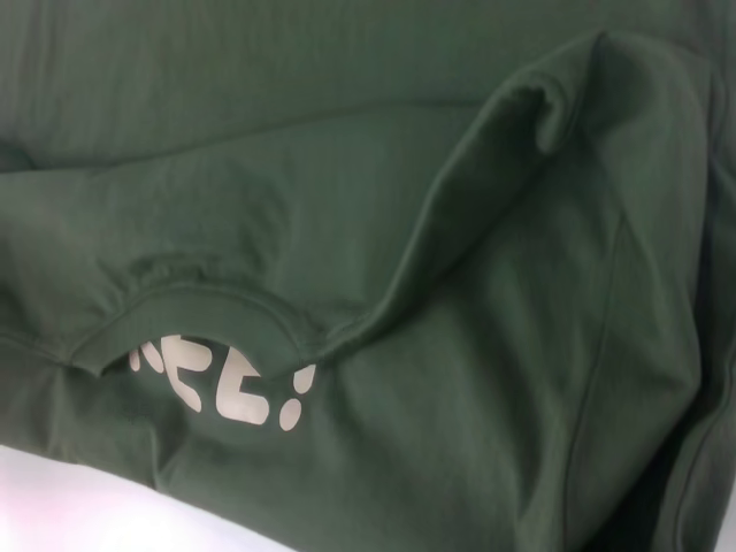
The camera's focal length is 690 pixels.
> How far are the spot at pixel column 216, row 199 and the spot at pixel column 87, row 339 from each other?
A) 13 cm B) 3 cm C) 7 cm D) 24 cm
A
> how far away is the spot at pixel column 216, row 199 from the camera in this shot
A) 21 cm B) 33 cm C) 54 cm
B
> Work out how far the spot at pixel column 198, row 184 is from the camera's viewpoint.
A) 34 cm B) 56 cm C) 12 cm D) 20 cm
A
